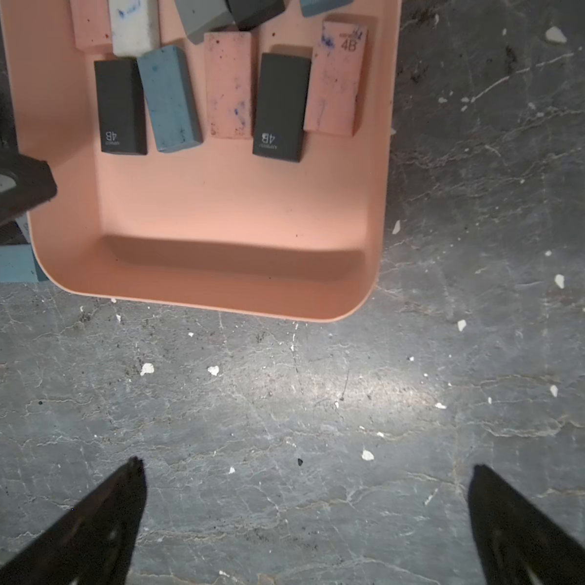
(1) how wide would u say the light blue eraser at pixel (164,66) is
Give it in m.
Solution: 0.027
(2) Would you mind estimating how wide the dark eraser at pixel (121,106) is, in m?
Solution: 0.027
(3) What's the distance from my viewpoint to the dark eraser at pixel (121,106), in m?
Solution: 0.185
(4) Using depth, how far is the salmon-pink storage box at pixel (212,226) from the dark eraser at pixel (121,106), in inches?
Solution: 3.1
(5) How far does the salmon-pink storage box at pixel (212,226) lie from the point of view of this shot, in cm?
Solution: 20.0
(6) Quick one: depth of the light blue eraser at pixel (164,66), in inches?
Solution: 6.9
